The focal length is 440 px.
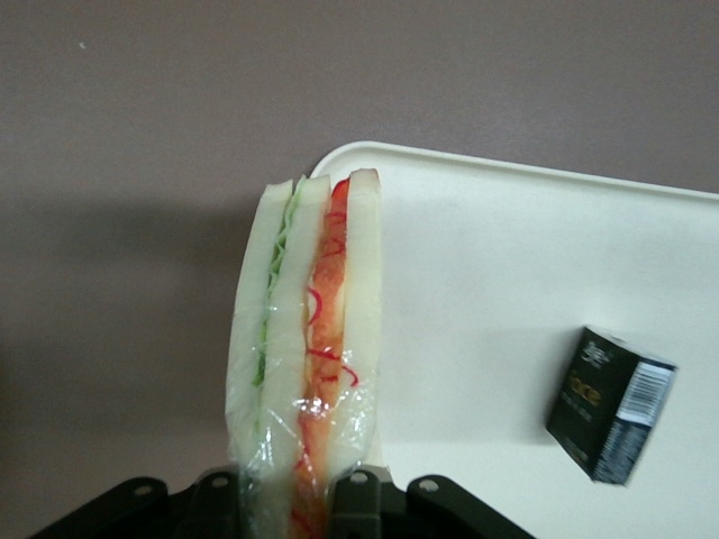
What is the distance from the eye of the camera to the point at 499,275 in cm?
26.4

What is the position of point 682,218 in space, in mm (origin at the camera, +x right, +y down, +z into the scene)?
(196, -35, 266)

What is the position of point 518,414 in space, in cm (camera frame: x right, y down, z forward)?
(10.2, 9.1, 28.3)

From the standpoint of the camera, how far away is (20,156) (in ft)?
0.765

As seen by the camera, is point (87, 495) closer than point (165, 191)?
No

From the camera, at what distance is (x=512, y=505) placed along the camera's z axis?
0.296 m

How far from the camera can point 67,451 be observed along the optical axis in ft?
0.873

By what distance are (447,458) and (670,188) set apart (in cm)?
21.6

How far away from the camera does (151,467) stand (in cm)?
27.2

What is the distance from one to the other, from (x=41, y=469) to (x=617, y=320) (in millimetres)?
371

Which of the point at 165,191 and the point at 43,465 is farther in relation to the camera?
the point at 43,465

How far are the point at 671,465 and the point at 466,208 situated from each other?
232 millimetres

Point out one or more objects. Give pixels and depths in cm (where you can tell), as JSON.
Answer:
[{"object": "clear-wrapped sandwich", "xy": [309, 359]}, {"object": "cream tray", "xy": [494, 291], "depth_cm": 26.6}]

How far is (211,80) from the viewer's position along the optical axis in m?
0.233

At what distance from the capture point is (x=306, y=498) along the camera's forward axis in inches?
4.36

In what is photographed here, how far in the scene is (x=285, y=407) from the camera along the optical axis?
121 mm

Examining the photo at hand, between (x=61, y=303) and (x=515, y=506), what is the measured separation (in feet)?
1.037
